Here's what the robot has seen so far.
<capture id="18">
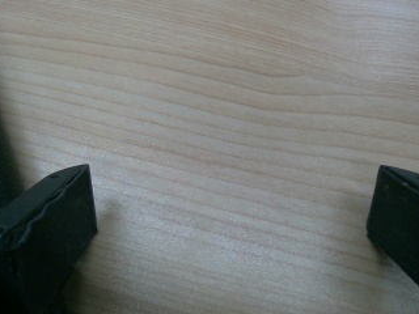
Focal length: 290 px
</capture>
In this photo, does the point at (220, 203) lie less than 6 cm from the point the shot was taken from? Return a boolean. false
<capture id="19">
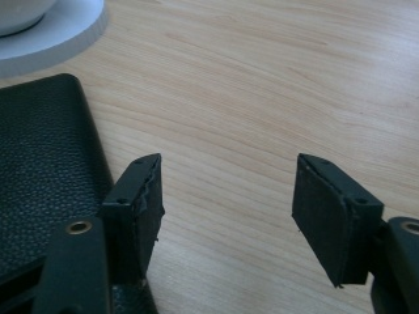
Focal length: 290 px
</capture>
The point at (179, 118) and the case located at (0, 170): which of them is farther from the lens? point at (179, 118)
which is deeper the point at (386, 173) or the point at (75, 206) point at (386, 173)
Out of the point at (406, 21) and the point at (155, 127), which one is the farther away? point at (406, 21)
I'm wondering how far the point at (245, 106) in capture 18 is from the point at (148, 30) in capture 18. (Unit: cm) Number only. 6.4
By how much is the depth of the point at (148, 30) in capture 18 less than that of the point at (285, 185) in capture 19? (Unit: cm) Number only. 3.1
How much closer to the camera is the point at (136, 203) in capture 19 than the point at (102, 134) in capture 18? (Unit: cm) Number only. 3.9
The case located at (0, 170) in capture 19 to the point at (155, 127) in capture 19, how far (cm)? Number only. 8.8
